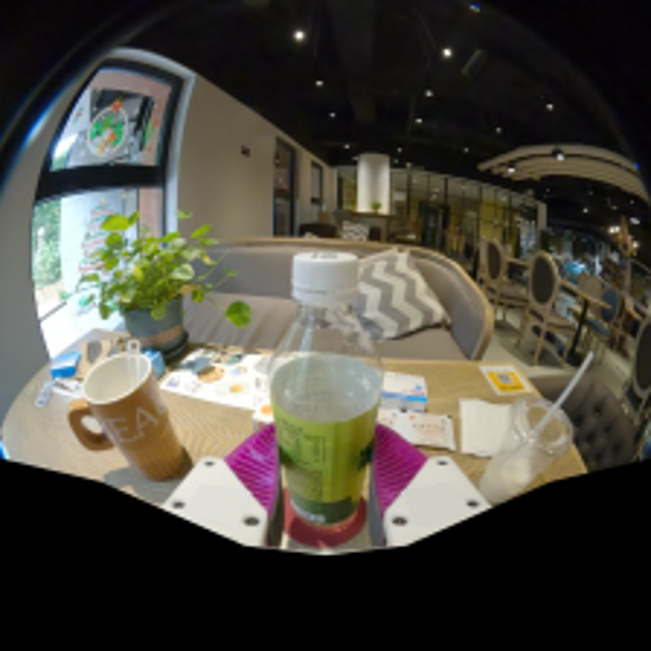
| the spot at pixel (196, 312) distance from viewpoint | 1.16 m. |
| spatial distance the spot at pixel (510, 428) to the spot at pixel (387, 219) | 4.36 m. |
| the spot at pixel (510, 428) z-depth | 0.18 m. |
